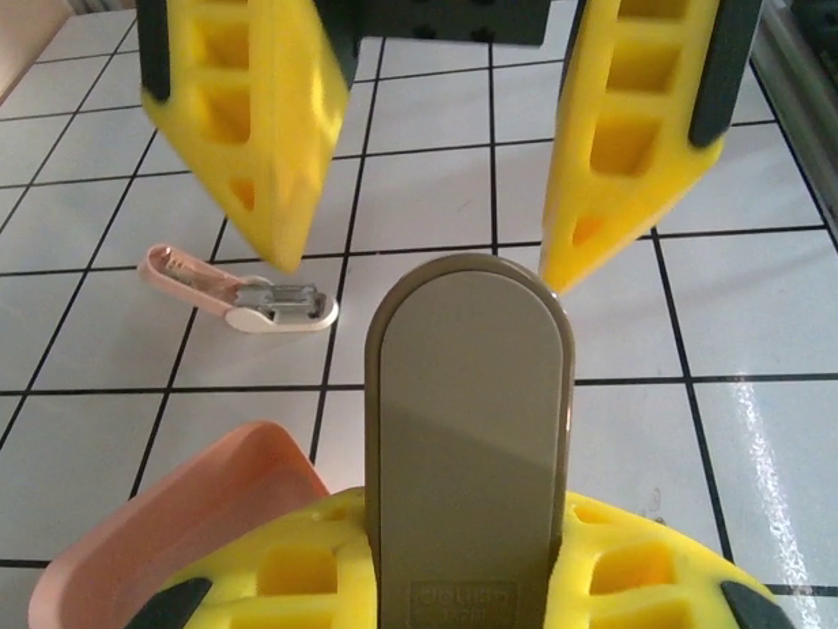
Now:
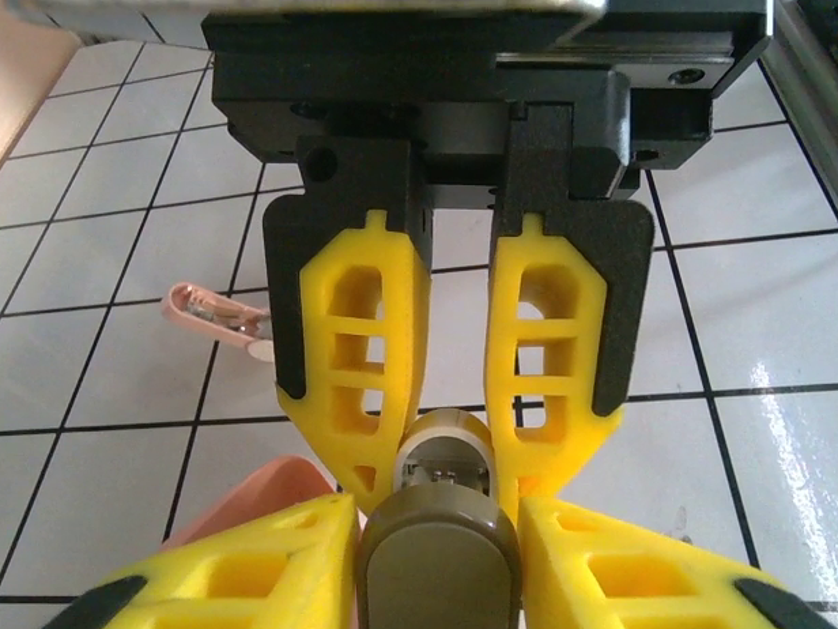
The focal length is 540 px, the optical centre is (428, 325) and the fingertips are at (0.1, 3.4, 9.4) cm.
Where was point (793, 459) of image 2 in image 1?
[769, 446]
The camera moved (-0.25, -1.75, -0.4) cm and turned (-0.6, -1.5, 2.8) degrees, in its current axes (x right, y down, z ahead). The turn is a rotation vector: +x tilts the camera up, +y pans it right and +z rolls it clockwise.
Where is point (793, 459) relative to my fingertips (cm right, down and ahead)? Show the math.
In image 1: (769, 446)
Lens distortion: small
Without the rotation = (769, 446) rotated by (0.6, 1.5, -2.8) degrees = (794, 425)
Shift in y = 425 − 459 = -34 px
Pixels from centre = 425 − 325 = 100 px
Depth = (focal length × move down − pixels from centre × move ahead) / shift = (540 × (-1.75) − 100 × (-0.4)) / (-34) = (-945 − (-40)) / (-34) = -905 / (-34) = 26.6 cm
Right of the camera ≈ 18.2 cm
Down from the camera ≈ 6.7 cm
From the fingertips = (right, down, depth) − fingertips = (18.2, 6.7, 26.6) − (0.1, 3.4, 9.4) = (18.1, 3.3, 17.2) cm
Would the fingertips close on that exact spot? no
